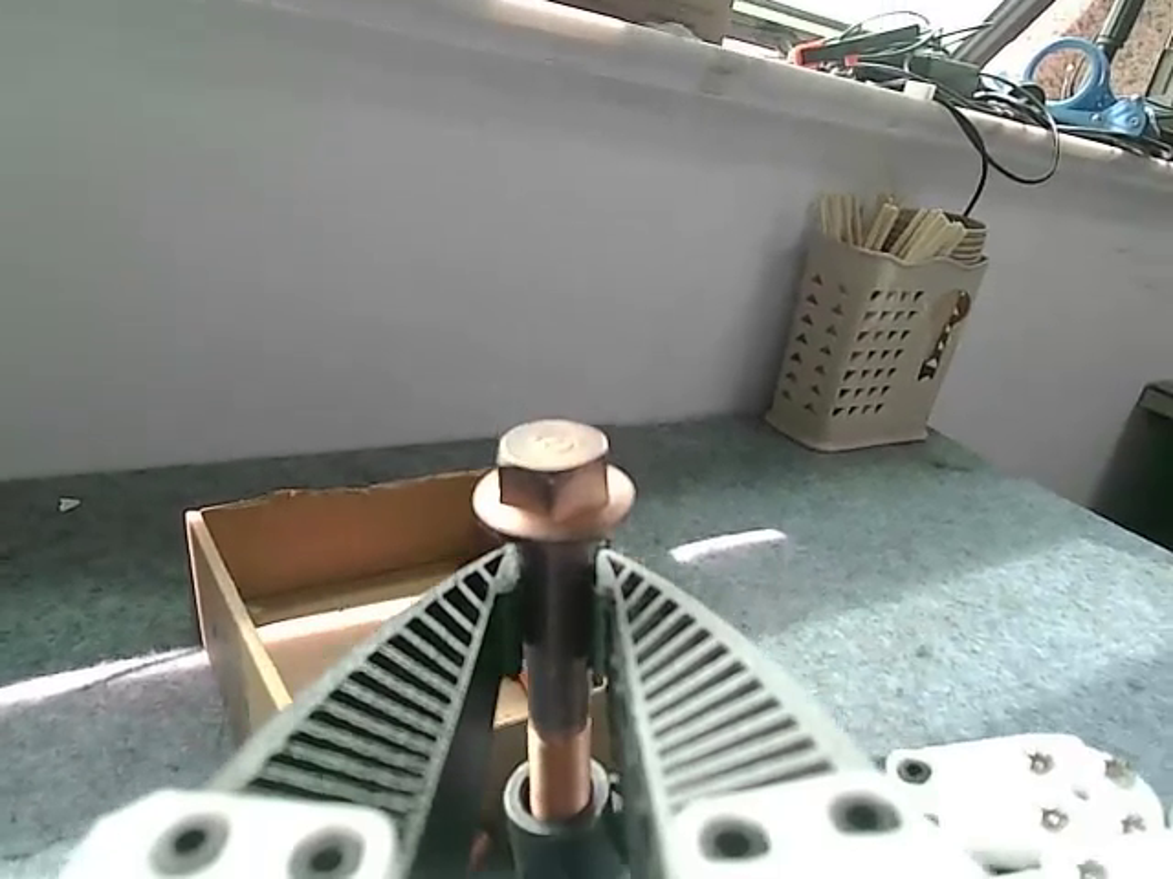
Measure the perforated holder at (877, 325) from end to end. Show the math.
True size ≈ 15.4 cm
Edge pixels: (848, 448), (898, 258)
Apparent size = √((898 − 848)² + (448 − 258)²) = 196 px
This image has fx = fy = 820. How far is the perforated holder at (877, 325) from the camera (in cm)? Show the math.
Depth = focal length × true size ÷ apparent size = 820 × 15.4 ÷ 196 = 64.4 cm
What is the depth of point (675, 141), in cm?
54.6
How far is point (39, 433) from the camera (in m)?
0.418
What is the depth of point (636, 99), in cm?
51.7
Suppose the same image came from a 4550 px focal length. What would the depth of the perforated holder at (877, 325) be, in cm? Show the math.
Depth = focal length × true size ÷ apparent size = 4550 × 15.4 ÷ 196 = 357.5 cm
